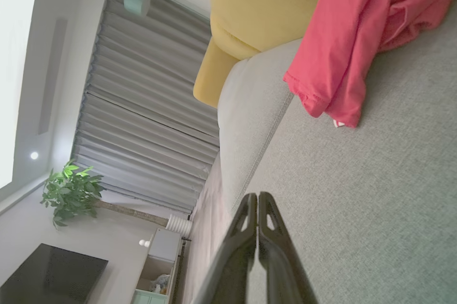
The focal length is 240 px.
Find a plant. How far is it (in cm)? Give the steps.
Pixel: (71, 191)
Edge pixels: (63, 226), (79, 167)
Size in the image = sqrt((79 - 63)^2 + (226 - 167)^2) = 61 px
Actual size: about 78.0 cm
Depth = focal length * actual size / size in the image = 240 * 78.0 / 61 = 306.9 cm
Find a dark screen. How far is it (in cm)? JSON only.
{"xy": [36, 288], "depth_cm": 208.5}
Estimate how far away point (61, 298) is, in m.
2.115
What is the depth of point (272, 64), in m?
0.745
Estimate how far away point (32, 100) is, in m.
2.727
